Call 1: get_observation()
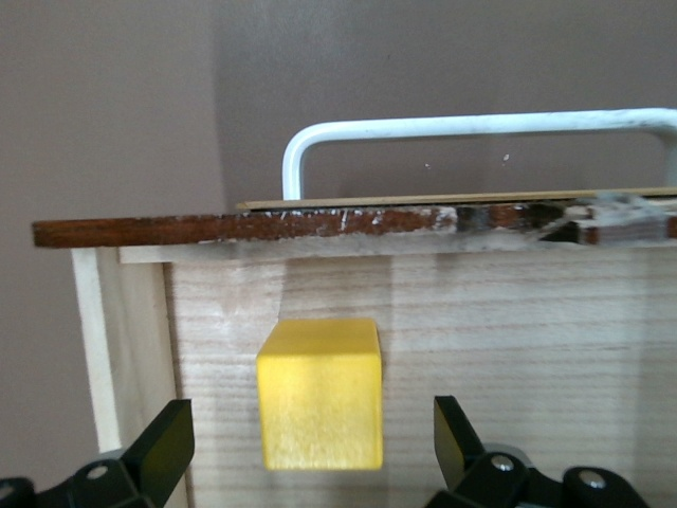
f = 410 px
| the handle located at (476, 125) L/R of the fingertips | right |
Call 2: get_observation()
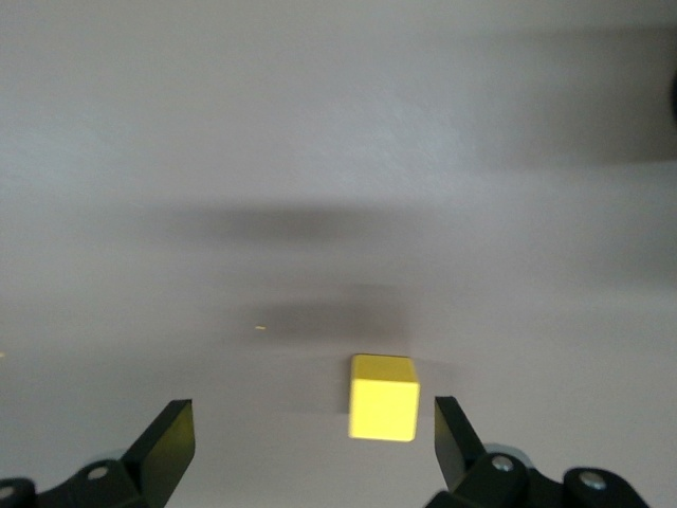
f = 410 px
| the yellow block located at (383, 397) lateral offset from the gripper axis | right by 45 mm |
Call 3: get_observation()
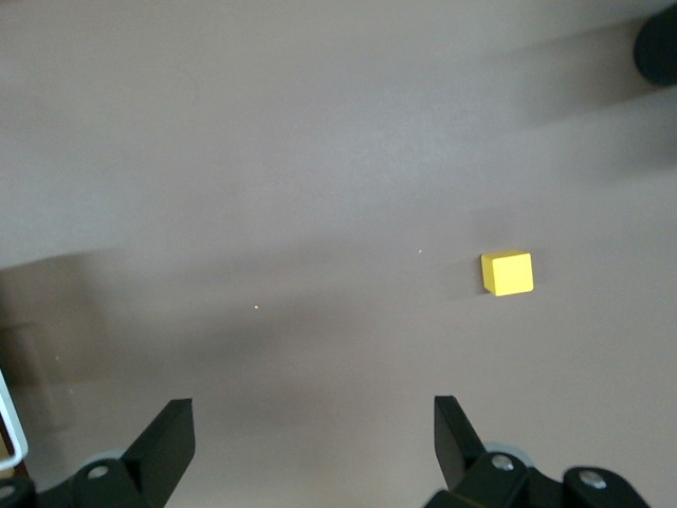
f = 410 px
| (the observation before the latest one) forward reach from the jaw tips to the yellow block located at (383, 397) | 142 mm |
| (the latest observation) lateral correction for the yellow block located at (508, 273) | right |
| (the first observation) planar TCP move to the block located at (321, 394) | right by 3 mm, up by 7 mm |
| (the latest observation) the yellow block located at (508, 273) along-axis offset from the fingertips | 365 mm |
